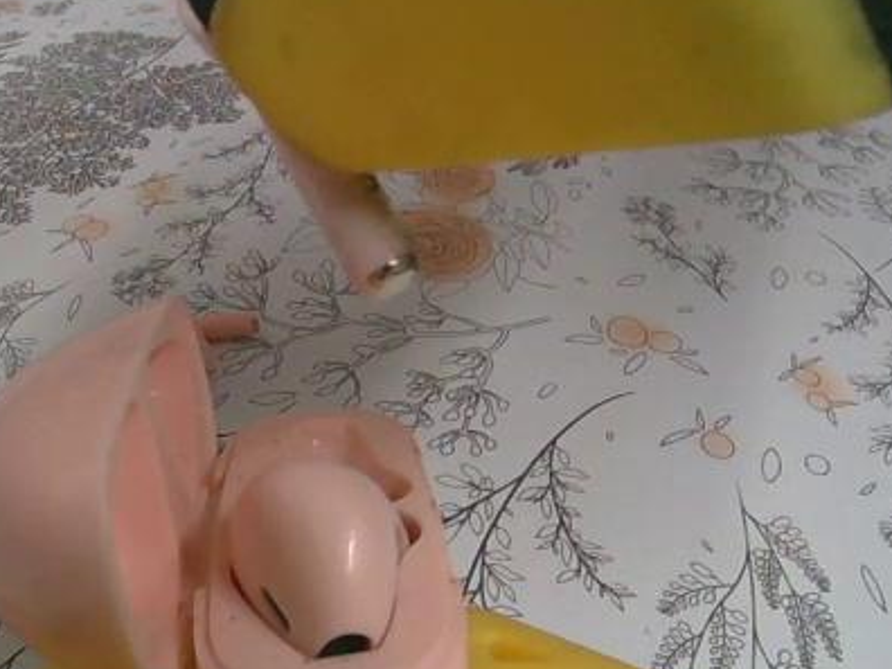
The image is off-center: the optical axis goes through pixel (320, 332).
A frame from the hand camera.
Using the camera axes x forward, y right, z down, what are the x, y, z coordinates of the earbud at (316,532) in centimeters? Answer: [6.2, 0.0, 1.4]
